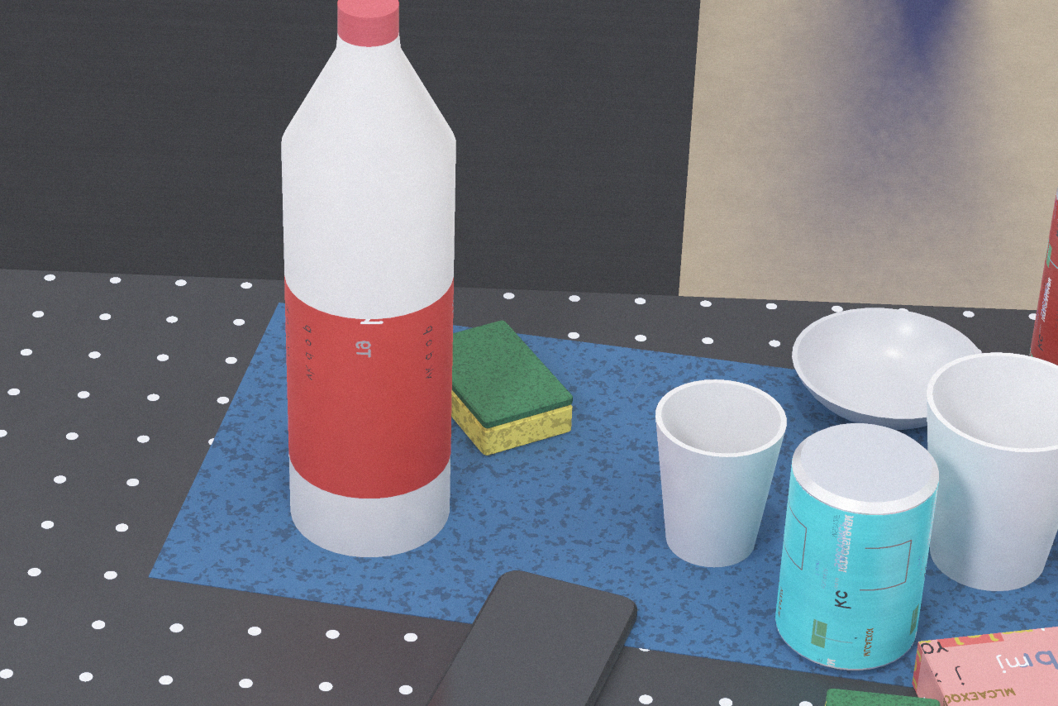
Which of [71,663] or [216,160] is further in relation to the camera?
[216,160]

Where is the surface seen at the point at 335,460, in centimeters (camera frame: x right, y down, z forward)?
(-10.2, 5.6, 142.7)

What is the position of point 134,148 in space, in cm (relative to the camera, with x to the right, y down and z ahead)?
(-40.5, -21.0, 277.6)

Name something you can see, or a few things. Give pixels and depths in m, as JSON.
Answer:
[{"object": "cup", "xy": [991, 482], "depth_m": 1.401}, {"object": "bottle", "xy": [369, 296], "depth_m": 1.364}]

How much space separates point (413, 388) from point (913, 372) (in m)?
0.355

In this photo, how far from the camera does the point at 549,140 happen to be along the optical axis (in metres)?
2.759

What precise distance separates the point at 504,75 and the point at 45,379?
3.923 ft

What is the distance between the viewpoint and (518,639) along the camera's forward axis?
1.396 metres

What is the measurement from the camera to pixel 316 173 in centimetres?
133.3

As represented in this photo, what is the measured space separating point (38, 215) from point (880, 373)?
142.1 cm

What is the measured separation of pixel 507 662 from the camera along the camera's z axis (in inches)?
54.37

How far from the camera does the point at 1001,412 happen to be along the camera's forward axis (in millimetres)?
1470

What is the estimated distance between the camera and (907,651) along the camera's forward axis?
1404mm

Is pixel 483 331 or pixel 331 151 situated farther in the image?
pixel 483 331

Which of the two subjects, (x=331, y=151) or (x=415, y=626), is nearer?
(x=331, y=151)

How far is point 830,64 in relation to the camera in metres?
3.561

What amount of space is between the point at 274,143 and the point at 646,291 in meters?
0.423

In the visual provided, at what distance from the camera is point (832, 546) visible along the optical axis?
135.0 cm
